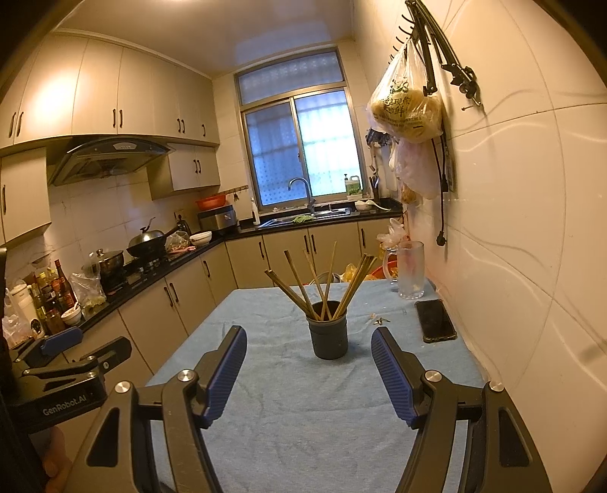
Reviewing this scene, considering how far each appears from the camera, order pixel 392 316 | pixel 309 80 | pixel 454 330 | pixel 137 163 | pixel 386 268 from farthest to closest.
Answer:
pixel 309 80 → pixel 137 163 → pixel 386 268 → pixel 392 316 → pixel 454 330

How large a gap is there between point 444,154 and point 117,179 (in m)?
1.992

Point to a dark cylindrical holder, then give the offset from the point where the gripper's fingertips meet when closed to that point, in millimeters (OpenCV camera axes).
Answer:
(328,340), offset (39, 101, 301)

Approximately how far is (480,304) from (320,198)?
189.2 centimetres

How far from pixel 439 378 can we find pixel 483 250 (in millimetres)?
564

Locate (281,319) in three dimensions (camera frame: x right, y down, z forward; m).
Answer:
(-0.070, 0.138, 0.621)

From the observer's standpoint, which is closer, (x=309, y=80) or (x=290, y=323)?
(x=290, y=323)

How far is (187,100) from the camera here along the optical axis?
1.459 metres

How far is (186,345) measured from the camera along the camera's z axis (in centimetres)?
54.5

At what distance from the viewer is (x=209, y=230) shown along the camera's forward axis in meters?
1.781

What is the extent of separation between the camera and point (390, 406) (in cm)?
30.7

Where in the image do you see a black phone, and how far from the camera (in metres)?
[434, 320], 0.476 metres

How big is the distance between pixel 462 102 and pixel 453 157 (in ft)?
0.635

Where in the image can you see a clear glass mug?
[410,270]

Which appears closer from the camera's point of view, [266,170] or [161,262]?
[161,262]

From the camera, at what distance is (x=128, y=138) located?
0.926 m

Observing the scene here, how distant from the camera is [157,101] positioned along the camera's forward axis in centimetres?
112.1

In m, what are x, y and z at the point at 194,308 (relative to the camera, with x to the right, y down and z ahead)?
(-0.748, 0.267, 1.404)

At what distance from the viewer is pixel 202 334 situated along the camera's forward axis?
1.955 feet

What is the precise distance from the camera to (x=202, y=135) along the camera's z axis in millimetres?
1735
